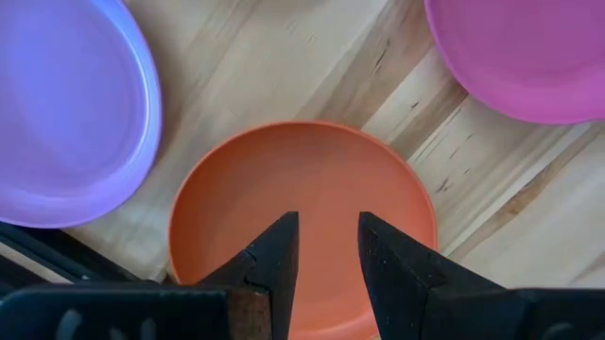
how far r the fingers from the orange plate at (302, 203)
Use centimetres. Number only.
13.6
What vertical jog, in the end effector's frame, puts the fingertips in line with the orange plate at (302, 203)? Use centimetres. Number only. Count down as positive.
5.2
